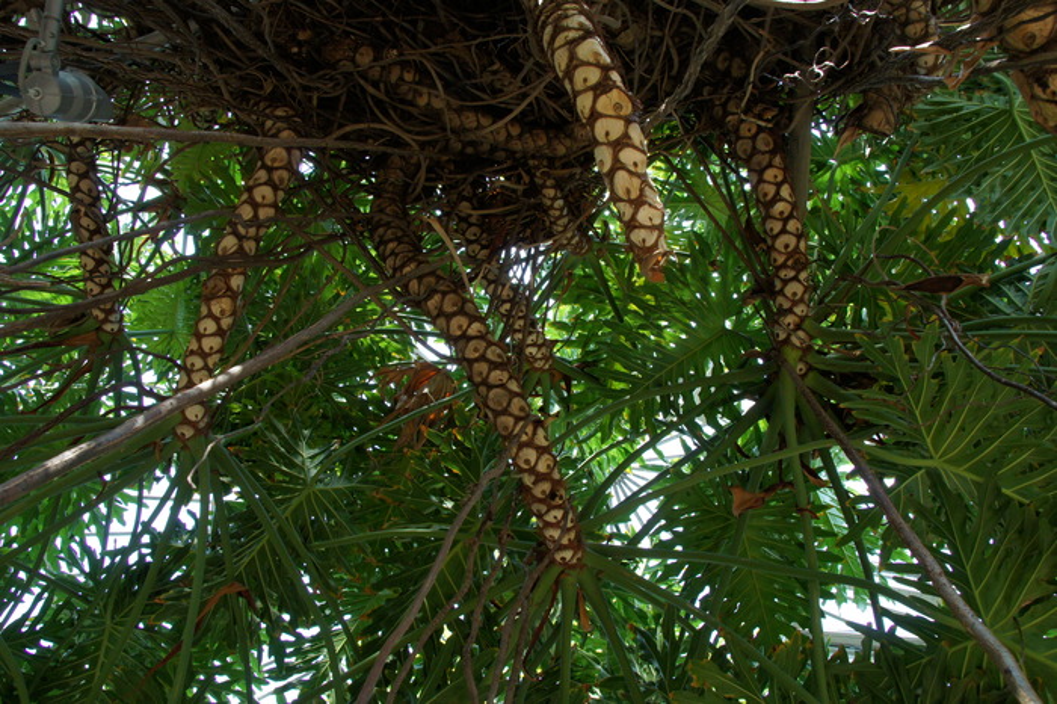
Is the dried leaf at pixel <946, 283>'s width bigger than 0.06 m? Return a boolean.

False

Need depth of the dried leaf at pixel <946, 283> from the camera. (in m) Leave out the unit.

3.29

